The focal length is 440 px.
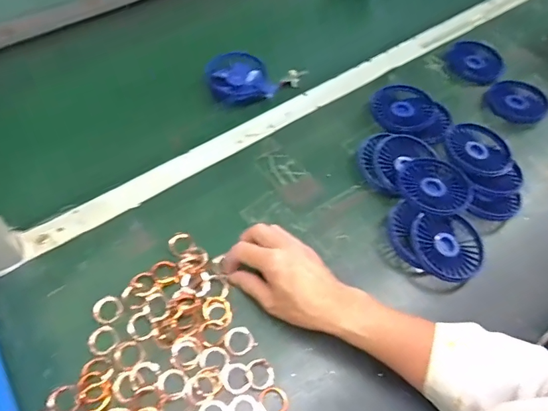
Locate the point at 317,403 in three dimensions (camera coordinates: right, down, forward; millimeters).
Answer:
(43, 194, 428)

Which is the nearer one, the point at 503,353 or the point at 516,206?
the point at 503,353

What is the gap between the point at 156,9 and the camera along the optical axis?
898mm

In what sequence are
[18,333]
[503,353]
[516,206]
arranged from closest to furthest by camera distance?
1. [503,353]
2. [18,333]
3. [516,206]

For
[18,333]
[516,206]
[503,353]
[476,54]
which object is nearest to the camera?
[503,353]

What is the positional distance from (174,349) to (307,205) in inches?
8.88

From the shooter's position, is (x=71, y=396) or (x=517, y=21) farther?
(x=517, y=21)

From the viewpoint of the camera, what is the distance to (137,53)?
2.886 feet

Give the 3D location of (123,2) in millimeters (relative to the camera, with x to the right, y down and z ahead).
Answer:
(-283, -381, 821)

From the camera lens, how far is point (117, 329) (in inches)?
17.58

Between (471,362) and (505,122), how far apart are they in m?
0.394

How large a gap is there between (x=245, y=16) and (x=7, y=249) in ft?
2.381

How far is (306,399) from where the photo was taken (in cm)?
42.9

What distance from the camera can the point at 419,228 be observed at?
511 mm

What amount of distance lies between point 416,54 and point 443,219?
0.317 m

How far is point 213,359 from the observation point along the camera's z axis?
0.438 m

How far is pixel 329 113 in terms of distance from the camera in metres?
0.644

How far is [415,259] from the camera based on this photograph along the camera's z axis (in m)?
0.492

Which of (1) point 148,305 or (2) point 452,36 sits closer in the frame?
(1) point 148,305

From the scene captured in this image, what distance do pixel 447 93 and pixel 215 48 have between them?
530mm

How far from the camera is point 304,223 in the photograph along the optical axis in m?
0.525

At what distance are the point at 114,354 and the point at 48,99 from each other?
0.582 metres

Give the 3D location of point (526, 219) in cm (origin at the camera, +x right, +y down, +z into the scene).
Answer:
(32.1, 1.7, 55.6)
